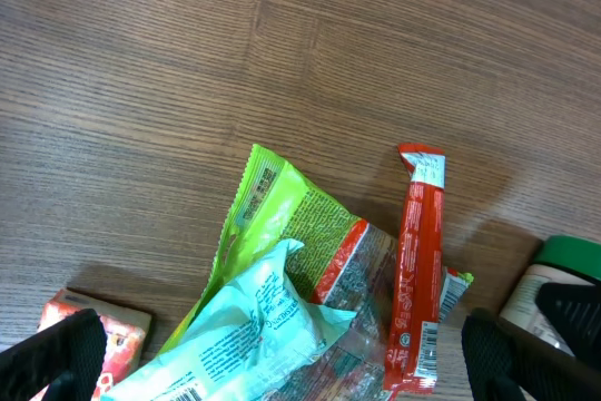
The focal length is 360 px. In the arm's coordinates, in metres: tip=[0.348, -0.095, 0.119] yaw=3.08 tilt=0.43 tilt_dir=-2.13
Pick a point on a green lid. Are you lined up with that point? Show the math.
Green lid: pixel (568, 252)
Spot straight below the gripper: (240, 243)
Offset right in the picture ≈ 0.217 m
Offset up in the picture ≈ -0.011 m
Picture right, in the arm's axes = (cos(yaw), sin(yaw)) = (cos(3.08), sin(3.08)) = (-0.998, 0.062)
Picture up, in the arm's axes = (-sin(yaw), cos(yaw)) = (-0.062, -0.998)
Move = offset right * picture right + offset up * picture up = 0.217 * (-0.998, 0.062) + (-0.011) * (-0.062, -0.998) = (-0.216, 0.024) m
Target = tip + move = (0.348, -0.095) + (-0.216, 0.024) = (0.132, -0.071) m
Distance to move = sqrt((-0.216)^2 + 0.024^2) = 0.217 m
Lined up (within 0.02 m)? 0.217 >= 0.02, so no
